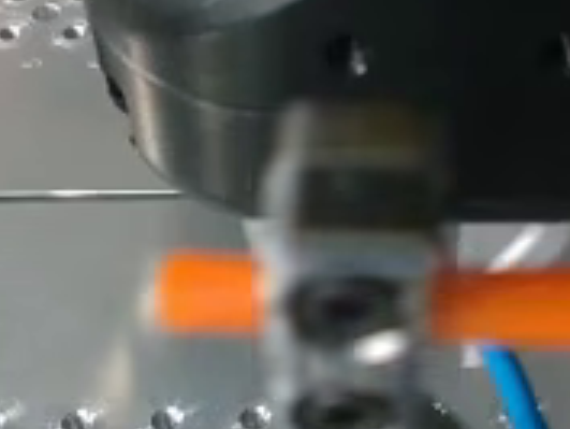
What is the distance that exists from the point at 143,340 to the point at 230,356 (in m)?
0.02

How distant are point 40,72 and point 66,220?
62mm

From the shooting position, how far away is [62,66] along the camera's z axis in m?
0.30

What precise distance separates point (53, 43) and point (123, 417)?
0.452 ft

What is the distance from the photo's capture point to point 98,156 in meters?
0.28

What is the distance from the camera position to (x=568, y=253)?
0.25 meters

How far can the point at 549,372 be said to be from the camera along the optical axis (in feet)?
0.73

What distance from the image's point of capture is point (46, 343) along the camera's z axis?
0.23 meters

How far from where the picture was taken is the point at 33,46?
0.31 metres

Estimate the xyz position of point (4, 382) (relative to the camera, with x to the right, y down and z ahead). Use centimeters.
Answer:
(-6.5, 3.9, 22.8)

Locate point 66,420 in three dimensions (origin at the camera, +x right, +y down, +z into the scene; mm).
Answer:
(-49, 47, 220)

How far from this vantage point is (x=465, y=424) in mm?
214

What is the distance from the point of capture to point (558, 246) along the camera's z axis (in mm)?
247

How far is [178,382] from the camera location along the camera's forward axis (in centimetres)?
22.6

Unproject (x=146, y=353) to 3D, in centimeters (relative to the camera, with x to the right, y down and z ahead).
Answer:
(-3.3, 3.3, 23.1)
